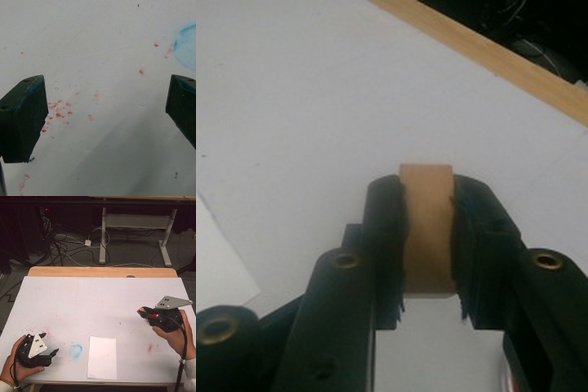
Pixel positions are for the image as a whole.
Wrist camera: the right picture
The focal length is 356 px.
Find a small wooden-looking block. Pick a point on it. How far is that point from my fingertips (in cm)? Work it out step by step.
Where the fingertips would meet: at (424, 216), depth ≈ 11.2 cm
Small wooden-looking block: at (427, 222), depth ≈ 9.5 cm
Forward = object depth - fingertip depth = 9.5 - 11.2 = -1.7 cm
Right of the fingertips ≈ -0.1 cm
Down from the fingertips ≈ 0.1 cm
Straight-line distance = √(forward² + right² + down²) = √((-1.7)² + (-0.1)² + 0.1²) = 1.7 cm
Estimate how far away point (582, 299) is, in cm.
6.1
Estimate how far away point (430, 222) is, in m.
0.095
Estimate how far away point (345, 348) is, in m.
0.052
